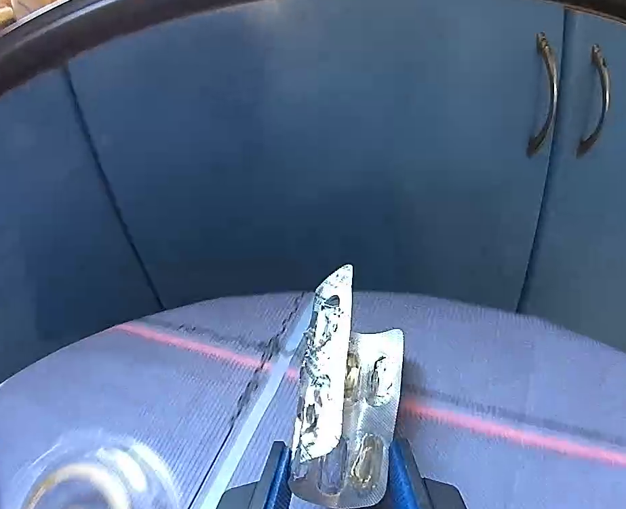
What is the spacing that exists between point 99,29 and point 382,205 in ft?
0.822

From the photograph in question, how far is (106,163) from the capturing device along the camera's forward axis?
265 mm

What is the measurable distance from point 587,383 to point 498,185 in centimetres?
24.0

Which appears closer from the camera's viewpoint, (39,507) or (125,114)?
(39,507)

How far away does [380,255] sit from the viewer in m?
0.362

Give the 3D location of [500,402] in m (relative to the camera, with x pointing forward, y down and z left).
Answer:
(0.139, 0.054, -0.071)

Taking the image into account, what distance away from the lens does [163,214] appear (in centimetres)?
29.8

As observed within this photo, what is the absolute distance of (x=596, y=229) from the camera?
1.309ft

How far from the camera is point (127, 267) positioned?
1.034ft

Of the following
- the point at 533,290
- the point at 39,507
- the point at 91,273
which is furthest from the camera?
the point at 533,290

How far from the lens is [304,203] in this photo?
31.9 centimetres

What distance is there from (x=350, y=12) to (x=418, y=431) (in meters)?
0.250

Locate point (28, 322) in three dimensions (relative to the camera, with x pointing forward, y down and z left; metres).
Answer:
(0.311, 0.046, 0.258)

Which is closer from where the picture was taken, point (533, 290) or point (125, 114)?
point (125, 114)

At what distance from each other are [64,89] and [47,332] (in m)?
0.217

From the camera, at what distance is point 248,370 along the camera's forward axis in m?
0.169

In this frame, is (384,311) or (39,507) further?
(384,311)

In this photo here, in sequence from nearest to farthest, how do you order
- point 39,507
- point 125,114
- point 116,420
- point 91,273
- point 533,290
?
point 39,507
point 116,420
point 125,114
point 91,273
point 533,290

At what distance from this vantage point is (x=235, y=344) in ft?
0.598

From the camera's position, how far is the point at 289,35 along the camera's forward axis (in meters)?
0.246

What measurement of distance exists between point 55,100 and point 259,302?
0.655 ft

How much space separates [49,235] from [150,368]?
17.8 cm

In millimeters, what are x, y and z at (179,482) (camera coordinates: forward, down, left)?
(131, 81, 51)
